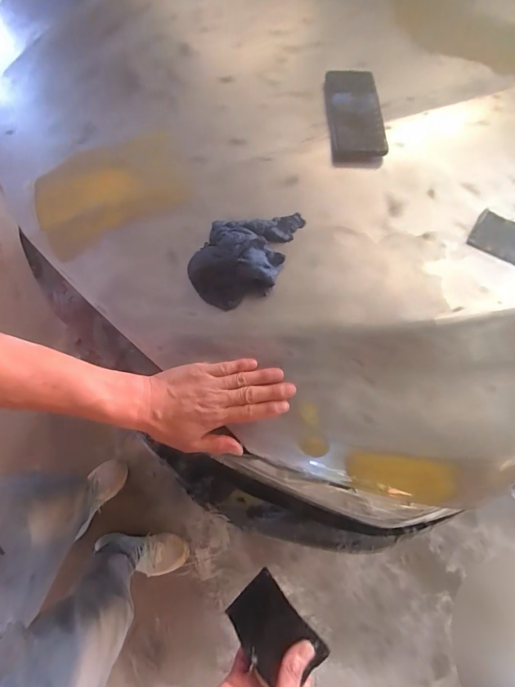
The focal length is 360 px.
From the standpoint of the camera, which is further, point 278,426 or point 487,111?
point 487,111

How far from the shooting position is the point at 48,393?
37.7 cm

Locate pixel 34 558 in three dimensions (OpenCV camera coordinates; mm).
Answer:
(-357, 342, 599)

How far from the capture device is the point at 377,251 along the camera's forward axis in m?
0.495

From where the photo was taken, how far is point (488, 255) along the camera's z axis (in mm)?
483

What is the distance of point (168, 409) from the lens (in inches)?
17.09

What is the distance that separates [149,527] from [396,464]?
44.62 inches

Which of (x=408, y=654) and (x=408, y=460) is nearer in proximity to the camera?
(x=408, y=460)

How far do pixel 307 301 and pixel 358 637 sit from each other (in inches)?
49.29

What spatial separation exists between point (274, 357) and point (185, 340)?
0.120 m

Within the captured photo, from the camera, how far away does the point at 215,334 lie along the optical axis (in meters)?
0.478

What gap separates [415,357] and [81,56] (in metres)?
0.754

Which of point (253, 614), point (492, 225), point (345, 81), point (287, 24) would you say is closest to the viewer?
point (253, 614)

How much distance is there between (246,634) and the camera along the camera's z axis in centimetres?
43.2

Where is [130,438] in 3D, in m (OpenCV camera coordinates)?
(-0.476, 0.354, 1.390)

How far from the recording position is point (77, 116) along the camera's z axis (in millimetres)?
570

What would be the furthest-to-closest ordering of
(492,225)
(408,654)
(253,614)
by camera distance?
(408,654)
(492,225)
(253,614)

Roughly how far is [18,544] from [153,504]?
0.796 metres

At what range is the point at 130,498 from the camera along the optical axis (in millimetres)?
1327

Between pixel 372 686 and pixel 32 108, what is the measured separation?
5.675 feet

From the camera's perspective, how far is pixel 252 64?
59.2 cm

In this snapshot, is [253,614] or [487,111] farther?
[487,111]

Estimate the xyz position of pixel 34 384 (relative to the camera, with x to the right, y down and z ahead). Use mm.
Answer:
(-224, 41, 370)
